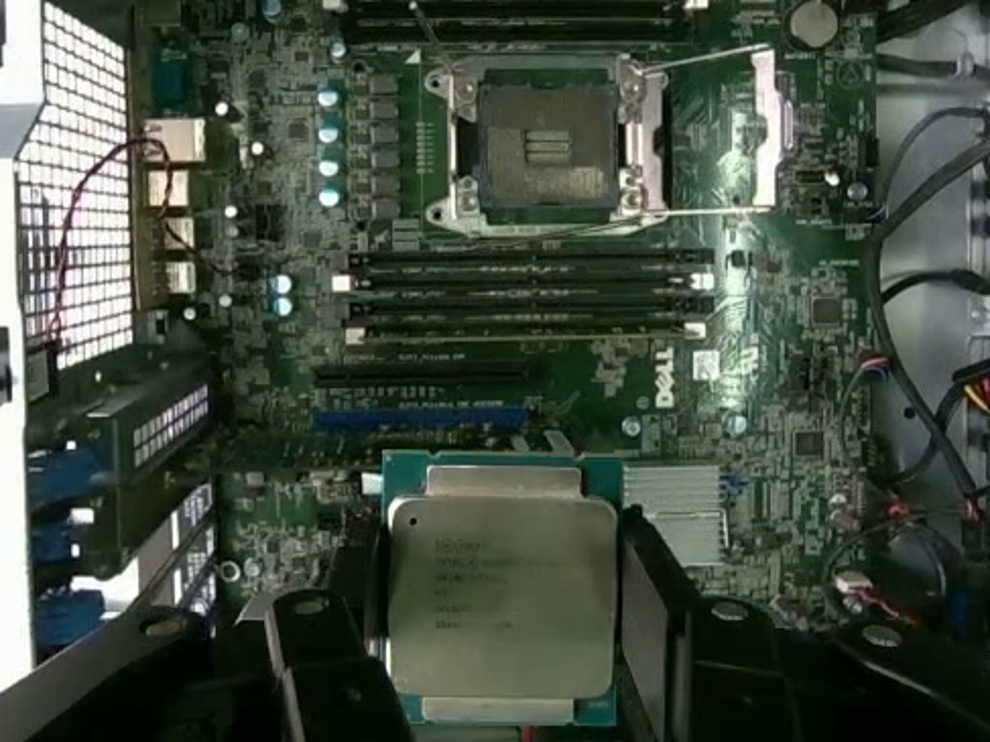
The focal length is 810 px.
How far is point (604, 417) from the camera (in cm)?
34.8
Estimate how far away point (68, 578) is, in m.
0.233
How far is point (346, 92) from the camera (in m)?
0.338
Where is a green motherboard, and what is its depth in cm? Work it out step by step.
Pixel: (533, 192)
Edge pixels: (198, 271), (859, 280)
Size in the image = √((859 − 198)² + (280 − 271)²) = 661 px
Real size ≈ 28.2 cm
Distance from the camera = focal length × real size ÷ size in the image = 810 × 28.2 ÷ 661 = 34.6 cm
